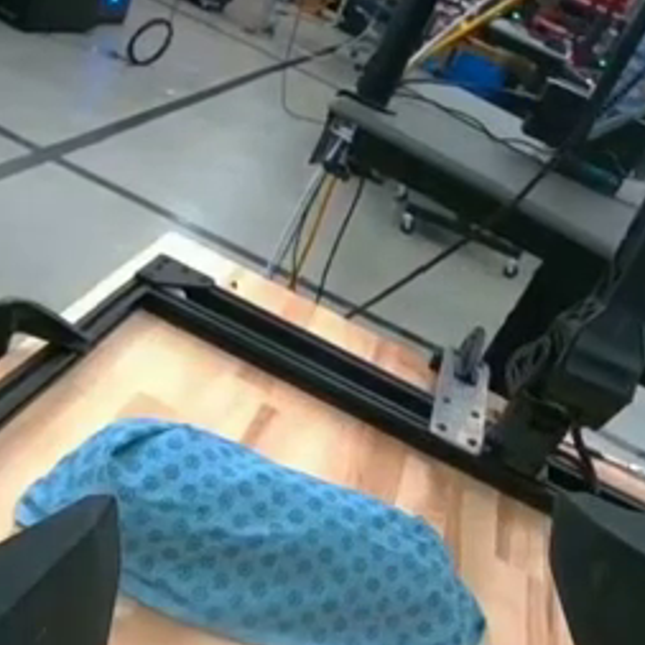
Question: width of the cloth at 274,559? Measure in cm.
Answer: 10.3

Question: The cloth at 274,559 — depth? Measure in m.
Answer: 0.480

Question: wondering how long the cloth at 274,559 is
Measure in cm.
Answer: 29.2

